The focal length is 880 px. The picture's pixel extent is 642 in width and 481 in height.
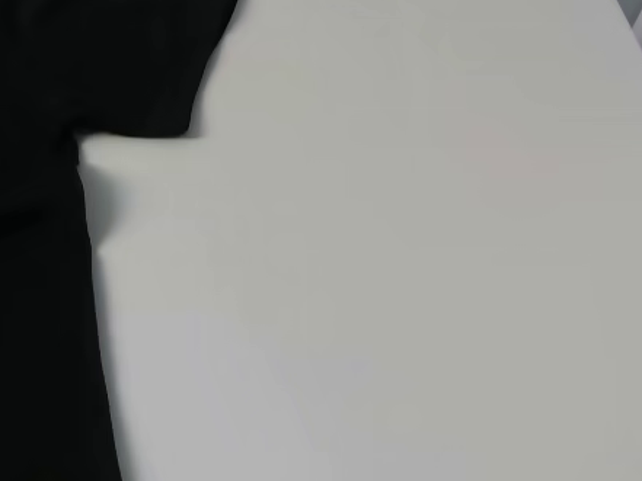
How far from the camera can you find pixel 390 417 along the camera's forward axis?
0.412 m

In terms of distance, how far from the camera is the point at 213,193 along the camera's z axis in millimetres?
499

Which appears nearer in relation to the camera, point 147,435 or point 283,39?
point 147,435

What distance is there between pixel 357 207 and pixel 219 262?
0.288 ft

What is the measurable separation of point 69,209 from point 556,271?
10.53 inches

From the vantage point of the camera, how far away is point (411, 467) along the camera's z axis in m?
0.397

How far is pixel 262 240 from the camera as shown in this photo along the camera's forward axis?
47.8cm

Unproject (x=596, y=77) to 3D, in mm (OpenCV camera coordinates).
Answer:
(182, -108, 600)

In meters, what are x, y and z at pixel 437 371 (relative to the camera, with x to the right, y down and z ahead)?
(0.056, 0.063, 0.432)

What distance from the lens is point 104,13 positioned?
0.618 m

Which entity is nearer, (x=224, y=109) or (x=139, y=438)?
(x=139, y=438)

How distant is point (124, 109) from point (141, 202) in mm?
85

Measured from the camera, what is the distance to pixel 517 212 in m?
0.509

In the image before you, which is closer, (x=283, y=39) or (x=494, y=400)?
(x=494, y=400)

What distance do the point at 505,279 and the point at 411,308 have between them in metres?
0.056

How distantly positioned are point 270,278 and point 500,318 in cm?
11.9

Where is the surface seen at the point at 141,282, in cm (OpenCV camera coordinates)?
(-9.2, 2.2, 45.2)

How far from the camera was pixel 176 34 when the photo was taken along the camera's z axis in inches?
23.84

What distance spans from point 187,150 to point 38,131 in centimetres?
9.2

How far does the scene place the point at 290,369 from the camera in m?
0.425

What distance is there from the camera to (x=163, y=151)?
0.520m
